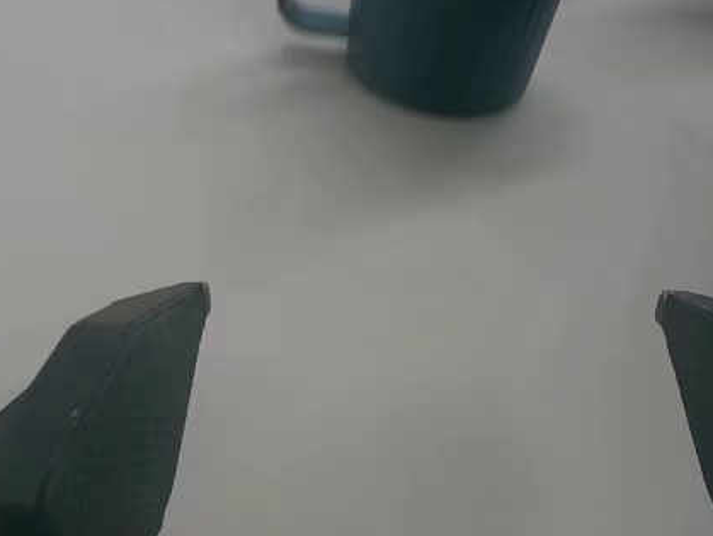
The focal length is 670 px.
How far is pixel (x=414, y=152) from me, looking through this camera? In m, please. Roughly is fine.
0.23 m
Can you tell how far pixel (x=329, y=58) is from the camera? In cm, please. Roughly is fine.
26 cm
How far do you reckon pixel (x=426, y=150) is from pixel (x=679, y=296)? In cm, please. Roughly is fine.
14 cm
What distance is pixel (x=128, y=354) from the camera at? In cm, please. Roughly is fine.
7 cm
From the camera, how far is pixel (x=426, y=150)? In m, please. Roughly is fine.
0.23 m
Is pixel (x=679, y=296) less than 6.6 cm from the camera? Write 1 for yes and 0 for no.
0
